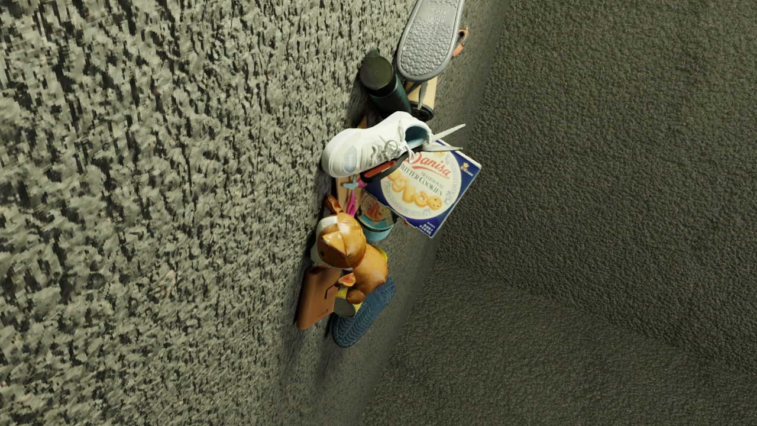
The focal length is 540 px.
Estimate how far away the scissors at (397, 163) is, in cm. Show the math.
Edge pixels: (364, 184), (458, 147)
Real size across the line of sight ≈ 19.7 cm
Size in pixels = √((458 − 364)² + (184 − 147)²) = 101 px
Distance = focal length × real size / size in pixels = 540 × 19.7 / 101 = 105.3 cm
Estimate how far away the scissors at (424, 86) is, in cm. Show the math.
Edge pixels: (468, 30), (417, 100)
Real size across the line of sight ≈ 18.7 cm
Size in pixels = √((468 − 417)² + (100 − 30)²) = 87 px
Distance = focal length × real size / size in pixels = 540 × 18.7 / 87 = 116.1 cm
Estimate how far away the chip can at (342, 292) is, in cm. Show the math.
Edge pixels: (381, 248), (337, 315)
Real size across the line of sight ≈ 20.5 cm
Size in pixels = √((381 − 337)² + (315 − 248)²) = 80 px
Distance = focal length × real size / size in pixels = 540 × 20.5 / 80 = 138.4 cm
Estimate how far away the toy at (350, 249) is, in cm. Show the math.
Edge pixels: (324, 202), (387, 278)
Real size across the line of sight ≈ 18.4 cm
Size in pixels = √((387 − 324)² + (278 − 202)²) = 99 px
Distance = focal length × real size / size in pixels = 540 × 18.4 / 99 = 100.4 cm
